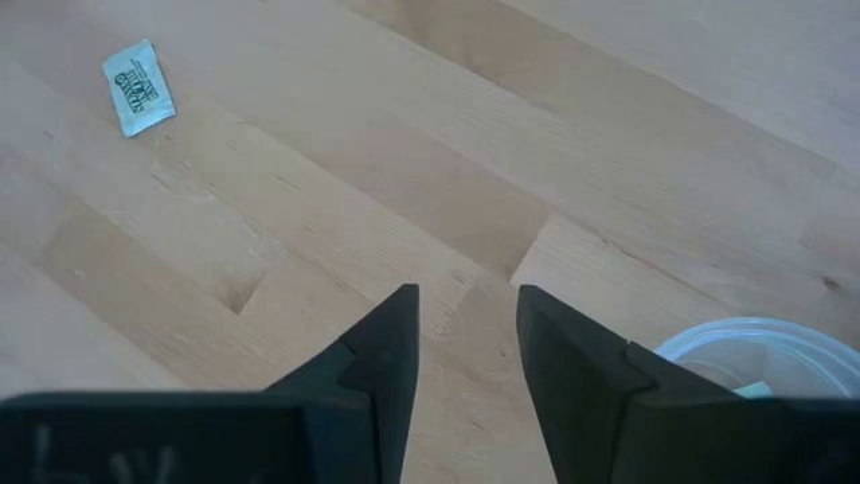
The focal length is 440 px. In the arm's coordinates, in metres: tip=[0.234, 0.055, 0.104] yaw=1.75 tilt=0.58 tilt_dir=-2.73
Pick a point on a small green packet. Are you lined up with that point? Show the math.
Small green packet: pixel (139, 86)
Where the gripper would land: (485, 324)
Offset right in the picture ≈ -0.216 m
Offset up in the picture ≈ 0.148 m
Picture right, in the arm's axes = (cos(yaw), sin(yaw)) = (cos(1.75), sin(1.75)) = (-0.178, 0.984)
Picture up, in the arm's axes = (-sin(yaw), cos(yaw)) = (-0.984, -0.178)
Move = offset right · picture right + offset up · picture up = -0.216 · (-0.178, 0.984) + 0.148 · (-0.984, -0.178) = (-0.107, -0.239) m
Target = tip + move = (0.234, 0.055) + (-0.107, -0.239) = (0.127, -0.184) m
Distance to move = √((-0.107)² + (-0.239)²) = 0.262 m
Lined up (within 0.02 m)? 0.262 ≥ 0.02, so no
